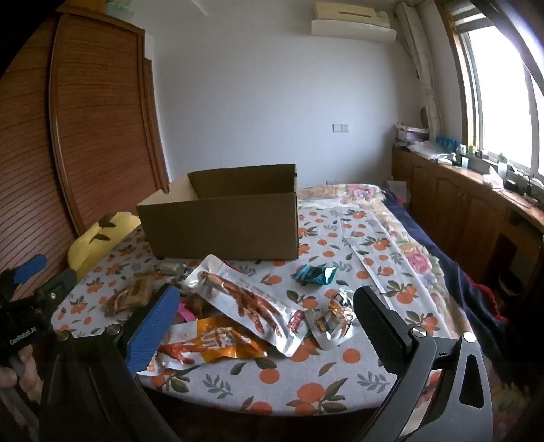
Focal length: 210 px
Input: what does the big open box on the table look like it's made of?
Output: it looks like it's made of cardboard.
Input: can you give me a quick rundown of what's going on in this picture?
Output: a table with a patterned cloth has an open box at the back and a scatter of colourful packets in front of it. two black gripper fingers reach in from the bottom edge. behind that there's a plain pale wall, with tall wooden doors on the left and a bright window on the right.
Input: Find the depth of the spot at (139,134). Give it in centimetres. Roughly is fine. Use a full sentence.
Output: From the viewpoint of this photo, the spot at (139,134) is 102 cm away.
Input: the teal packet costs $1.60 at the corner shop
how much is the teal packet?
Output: $1.60
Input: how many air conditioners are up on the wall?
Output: just one
